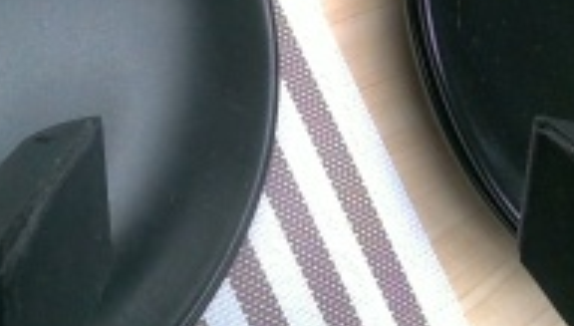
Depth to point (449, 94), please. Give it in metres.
0.196 metres or so.
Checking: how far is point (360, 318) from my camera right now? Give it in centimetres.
Its depth is about 21.1 centimetres.
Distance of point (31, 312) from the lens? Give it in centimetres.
It's about 7.3 centimetres away.
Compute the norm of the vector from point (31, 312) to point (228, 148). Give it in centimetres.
Straight line: 10.6 centimetres.
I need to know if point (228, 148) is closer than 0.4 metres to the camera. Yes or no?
Yes.
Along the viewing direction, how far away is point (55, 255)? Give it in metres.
0.080 metres, roughly.
